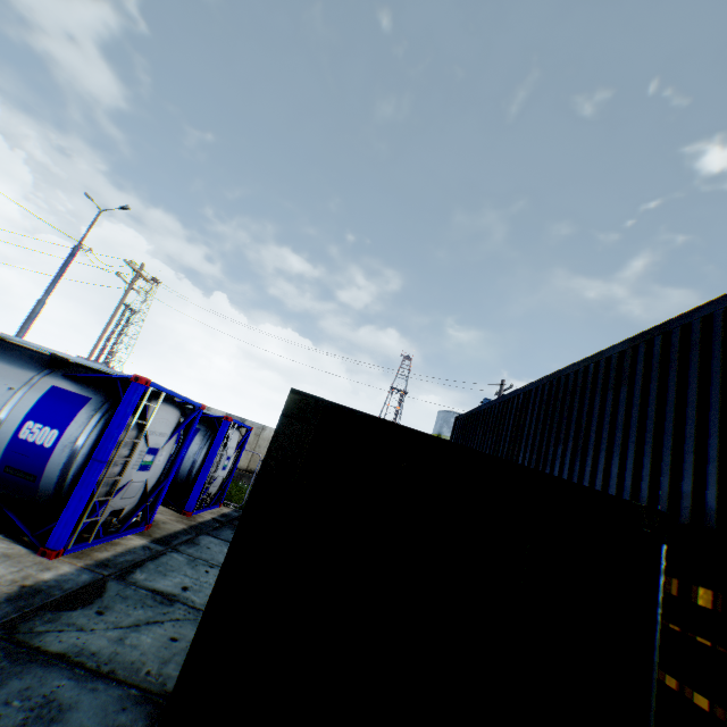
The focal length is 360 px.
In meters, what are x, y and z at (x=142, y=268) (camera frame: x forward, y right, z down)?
(20.58, -12.51, -5.37)

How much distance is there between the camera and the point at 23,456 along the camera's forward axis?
19.6 feet

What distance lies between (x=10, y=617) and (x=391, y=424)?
197 inches

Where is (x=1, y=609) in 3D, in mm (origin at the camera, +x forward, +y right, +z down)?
(4094, -4075, 2770)

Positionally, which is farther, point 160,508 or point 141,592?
point 160,508

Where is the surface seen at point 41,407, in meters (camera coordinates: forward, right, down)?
(6.23, -5.52, 0.75)

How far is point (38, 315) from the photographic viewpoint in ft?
47.8

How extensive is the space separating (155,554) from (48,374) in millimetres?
3920

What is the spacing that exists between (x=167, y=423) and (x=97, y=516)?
2058mm

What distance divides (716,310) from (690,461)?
1896mm

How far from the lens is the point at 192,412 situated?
878 cm

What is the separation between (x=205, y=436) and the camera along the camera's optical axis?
36.9 ft

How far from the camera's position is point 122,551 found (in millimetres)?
6672

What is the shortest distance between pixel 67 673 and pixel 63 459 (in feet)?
11.5

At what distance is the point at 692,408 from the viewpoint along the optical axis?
4.37m

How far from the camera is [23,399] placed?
20.5 ft

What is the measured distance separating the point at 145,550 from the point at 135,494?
109 centimetres

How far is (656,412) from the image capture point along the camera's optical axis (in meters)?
4.89

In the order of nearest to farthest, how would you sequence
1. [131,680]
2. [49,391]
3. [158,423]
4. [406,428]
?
[406,428]
[131,680]
[49,391]
[158,423]

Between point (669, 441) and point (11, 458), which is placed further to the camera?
point (11, 458)

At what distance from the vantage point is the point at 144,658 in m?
4.09

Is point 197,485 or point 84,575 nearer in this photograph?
point 84,575

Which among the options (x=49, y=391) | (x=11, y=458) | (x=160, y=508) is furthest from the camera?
(x=160, y=508)
